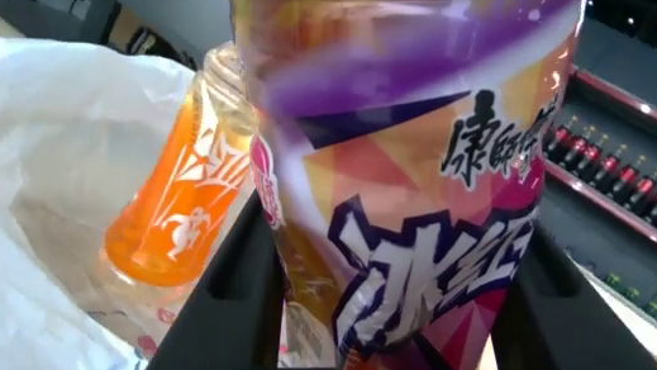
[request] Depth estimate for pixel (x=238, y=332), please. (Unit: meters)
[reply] 0.074 m
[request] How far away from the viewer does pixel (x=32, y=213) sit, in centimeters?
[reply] 27.4 cm
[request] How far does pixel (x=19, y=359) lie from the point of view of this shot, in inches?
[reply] 6.7 in
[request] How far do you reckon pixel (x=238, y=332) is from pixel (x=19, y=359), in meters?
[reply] 0.153 m
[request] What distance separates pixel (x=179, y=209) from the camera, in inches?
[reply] 10.3 in
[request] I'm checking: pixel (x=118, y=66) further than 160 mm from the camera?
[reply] yes
